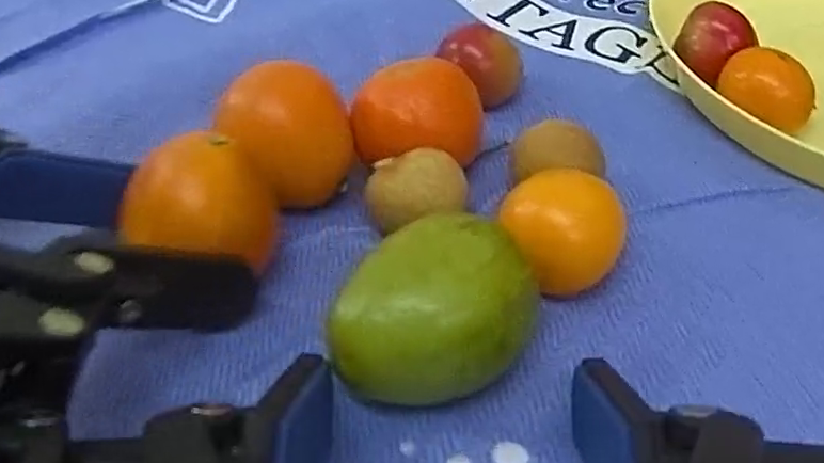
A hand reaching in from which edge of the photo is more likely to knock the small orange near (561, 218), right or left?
Right.
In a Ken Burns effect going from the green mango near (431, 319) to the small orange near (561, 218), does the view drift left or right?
Right.
